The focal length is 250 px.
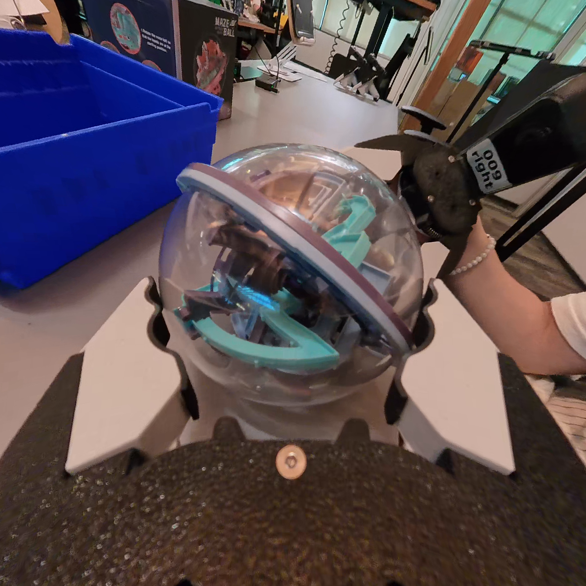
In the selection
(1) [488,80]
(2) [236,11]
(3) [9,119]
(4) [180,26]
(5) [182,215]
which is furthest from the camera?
(2) [236,11]

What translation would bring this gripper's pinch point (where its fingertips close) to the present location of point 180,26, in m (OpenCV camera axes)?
(-0.167, -0.381, 0.211)

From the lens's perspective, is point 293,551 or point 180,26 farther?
point 180,26

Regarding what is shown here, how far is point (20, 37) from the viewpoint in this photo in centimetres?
26.8

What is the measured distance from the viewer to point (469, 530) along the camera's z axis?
0.136 ft

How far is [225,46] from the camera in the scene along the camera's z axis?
1.500 ft

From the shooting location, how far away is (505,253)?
25.85 inches

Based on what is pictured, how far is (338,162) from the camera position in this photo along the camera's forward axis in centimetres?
12.5

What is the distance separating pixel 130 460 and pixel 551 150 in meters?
0.239

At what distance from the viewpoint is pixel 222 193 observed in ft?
0.305

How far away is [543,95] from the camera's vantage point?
134 mm

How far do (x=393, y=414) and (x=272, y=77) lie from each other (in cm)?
120.1

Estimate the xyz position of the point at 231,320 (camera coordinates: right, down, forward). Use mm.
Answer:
(-27, 12, 106)

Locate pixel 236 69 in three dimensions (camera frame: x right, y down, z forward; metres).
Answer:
(-0.182, -0.720, 0.793)

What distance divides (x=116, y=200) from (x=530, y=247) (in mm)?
3738

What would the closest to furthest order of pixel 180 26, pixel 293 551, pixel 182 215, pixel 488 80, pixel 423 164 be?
pixel 293 551
pixel 182 215
pixel 423 164
pixel 180 26
pixel 488 80

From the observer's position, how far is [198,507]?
0.144ft

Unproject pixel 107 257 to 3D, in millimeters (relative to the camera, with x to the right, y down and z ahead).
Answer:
(-177, -34, 234)

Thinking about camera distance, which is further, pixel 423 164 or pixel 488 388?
pixel 423 164

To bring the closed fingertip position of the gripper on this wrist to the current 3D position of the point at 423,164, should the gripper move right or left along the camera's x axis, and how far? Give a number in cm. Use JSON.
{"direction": "right", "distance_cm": 10.7}

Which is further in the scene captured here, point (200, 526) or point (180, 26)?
point (180, 26)

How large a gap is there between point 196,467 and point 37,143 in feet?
0.703

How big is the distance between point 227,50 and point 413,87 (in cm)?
469.4

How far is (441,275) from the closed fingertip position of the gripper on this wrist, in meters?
0.134

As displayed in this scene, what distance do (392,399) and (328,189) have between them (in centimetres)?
9.2

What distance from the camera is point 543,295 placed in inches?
80.91

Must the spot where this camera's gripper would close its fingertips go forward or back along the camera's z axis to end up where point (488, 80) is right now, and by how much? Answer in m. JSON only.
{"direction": "forward", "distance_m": 1.116}
